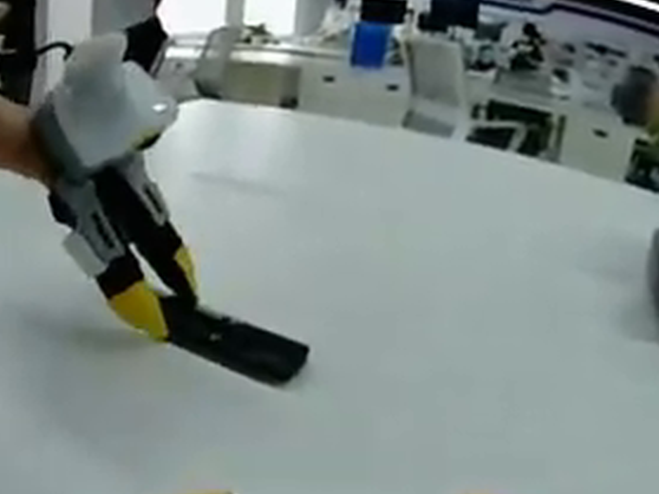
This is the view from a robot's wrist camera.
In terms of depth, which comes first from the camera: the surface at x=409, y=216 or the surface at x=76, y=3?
the surface at x=409, y=216
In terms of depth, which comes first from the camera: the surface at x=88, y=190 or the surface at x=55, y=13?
the surface at x=88, y=190
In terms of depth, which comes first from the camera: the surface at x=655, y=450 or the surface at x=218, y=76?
the surface at x=655, y=450
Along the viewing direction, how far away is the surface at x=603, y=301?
44.9 cm
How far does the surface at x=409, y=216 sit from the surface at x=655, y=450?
40.8 cm
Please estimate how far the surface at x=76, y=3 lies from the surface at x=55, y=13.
24.6 cm
